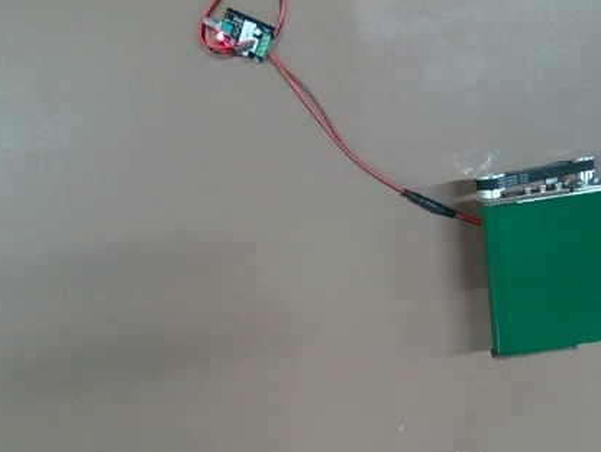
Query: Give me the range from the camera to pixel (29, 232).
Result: About 59.3cm from the camera.
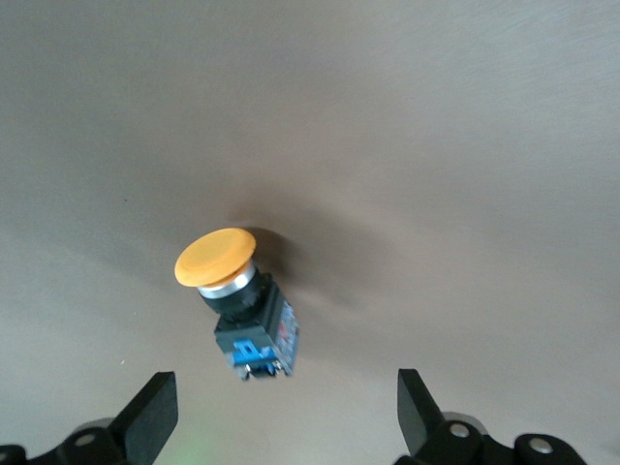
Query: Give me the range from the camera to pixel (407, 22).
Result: About 13.8cm from the camera.
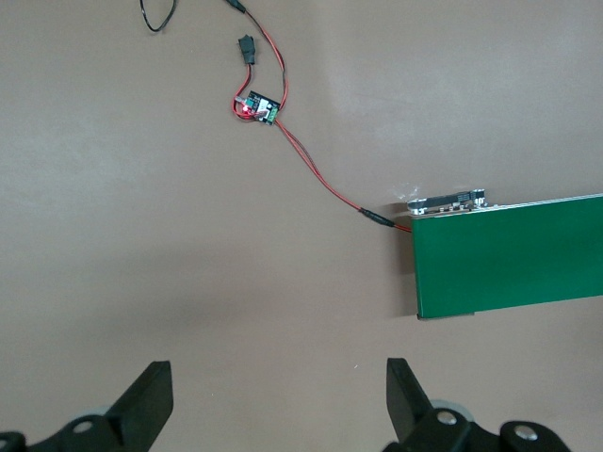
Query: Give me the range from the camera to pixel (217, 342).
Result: About 61.0cm from the camera.
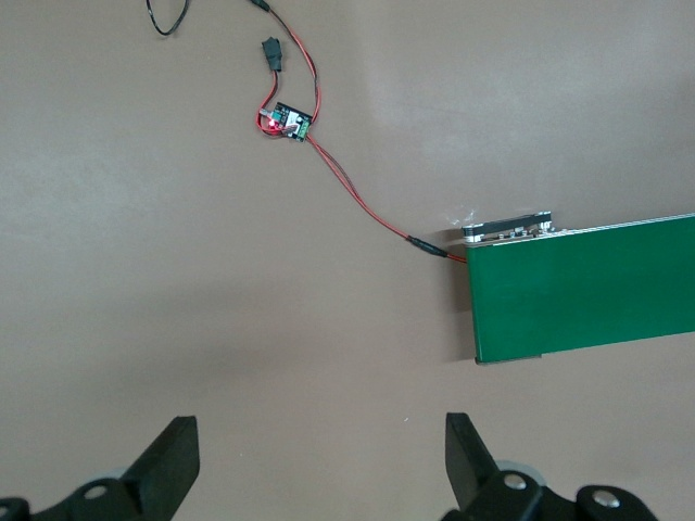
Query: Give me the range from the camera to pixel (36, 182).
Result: About 55.5cm from the camera.
